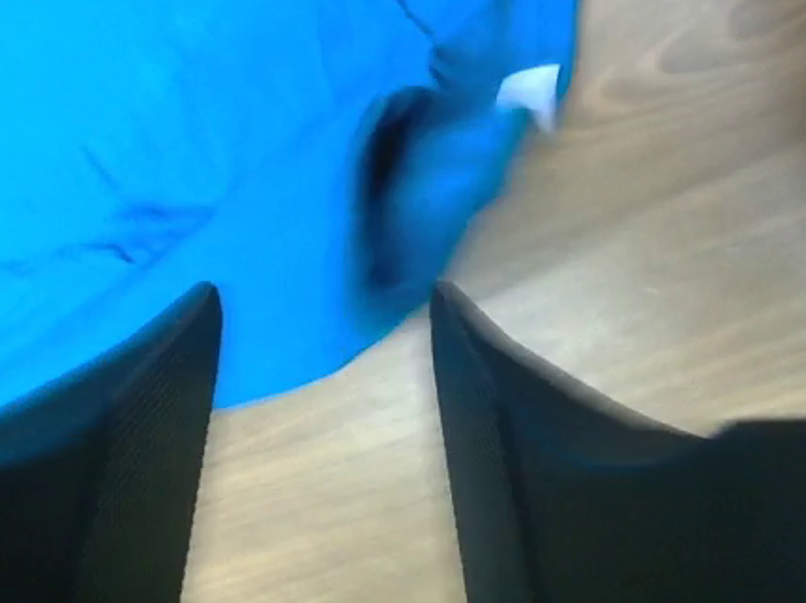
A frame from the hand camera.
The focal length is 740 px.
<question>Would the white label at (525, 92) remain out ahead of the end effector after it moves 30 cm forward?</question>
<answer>no</answer>
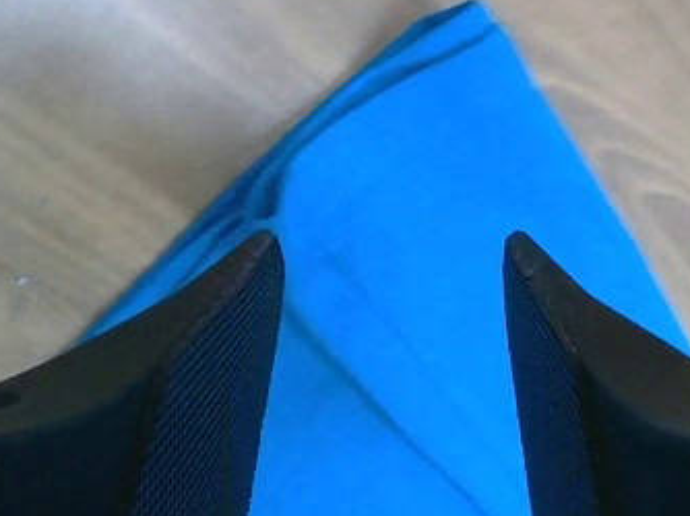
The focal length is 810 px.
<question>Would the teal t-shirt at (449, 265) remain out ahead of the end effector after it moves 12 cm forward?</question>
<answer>no</answer>
